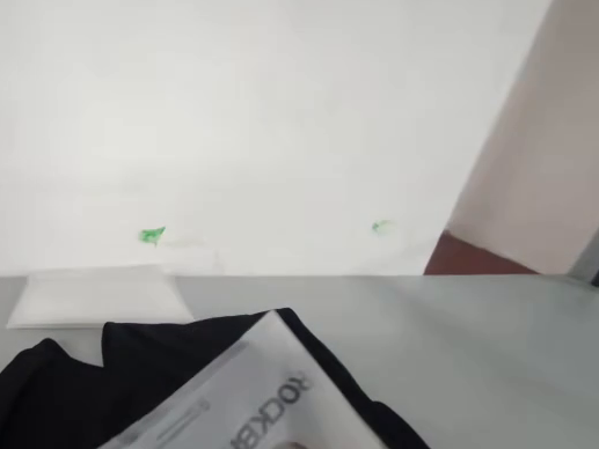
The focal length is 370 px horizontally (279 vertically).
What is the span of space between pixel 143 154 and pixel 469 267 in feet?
7.844

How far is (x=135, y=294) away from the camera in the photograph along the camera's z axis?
18.46 inches

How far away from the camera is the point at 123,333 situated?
14.49 inches

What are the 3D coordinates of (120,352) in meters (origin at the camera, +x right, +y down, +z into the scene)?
(-0.173, 0.176, 0.353)

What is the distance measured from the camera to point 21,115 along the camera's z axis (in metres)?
0.354

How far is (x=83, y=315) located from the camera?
388 millimetres

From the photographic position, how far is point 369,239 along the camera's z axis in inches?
26.28

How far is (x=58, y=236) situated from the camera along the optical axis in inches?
17.98

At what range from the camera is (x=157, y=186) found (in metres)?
0.485

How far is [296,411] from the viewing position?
0.818 feet

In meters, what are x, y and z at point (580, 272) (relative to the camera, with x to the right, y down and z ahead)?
(0.417, 0.097, 0.872)

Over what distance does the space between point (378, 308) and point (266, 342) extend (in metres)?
0.385

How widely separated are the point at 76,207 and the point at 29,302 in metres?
0.177

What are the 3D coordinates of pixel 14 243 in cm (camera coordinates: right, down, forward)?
(-38.6, 4.3, 42.8)

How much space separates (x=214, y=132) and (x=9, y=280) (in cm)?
40.8

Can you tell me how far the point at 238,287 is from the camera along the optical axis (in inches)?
22.93
